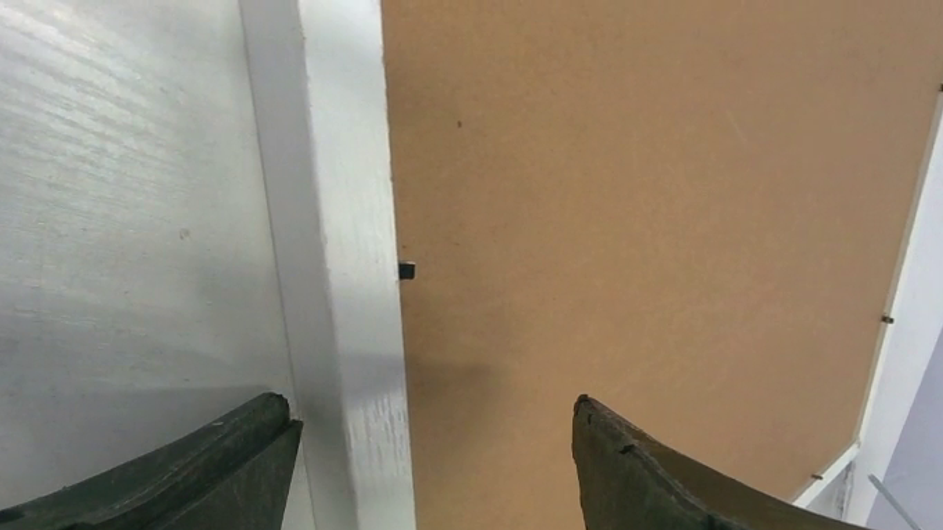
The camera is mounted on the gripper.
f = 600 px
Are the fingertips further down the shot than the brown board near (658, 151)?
Yes.
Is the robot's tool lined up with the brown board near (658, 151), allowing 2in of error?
No.
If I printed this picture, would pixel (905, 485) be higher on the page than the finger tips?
No.
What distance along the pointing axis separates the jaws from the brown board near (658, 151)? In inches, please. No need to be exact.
Roughly 4in.
